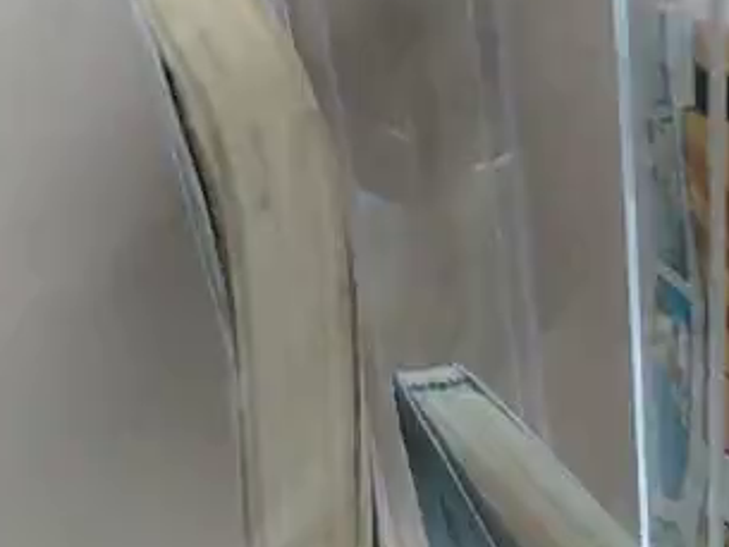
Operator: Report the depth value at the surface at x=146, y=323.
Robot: 13.9 in
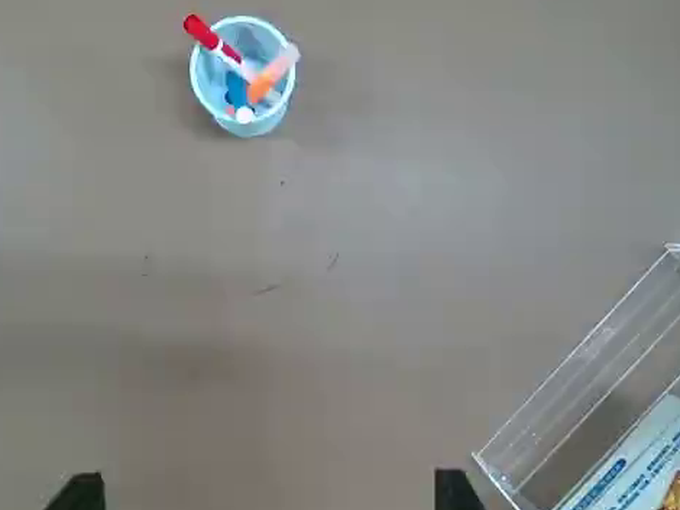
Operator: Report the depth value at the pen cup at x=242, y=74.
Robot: 19.9 in
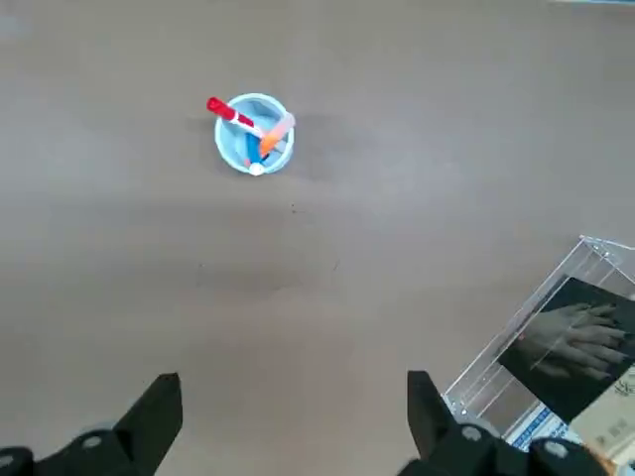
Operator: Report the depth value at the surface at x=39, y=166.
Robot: 21.5 in
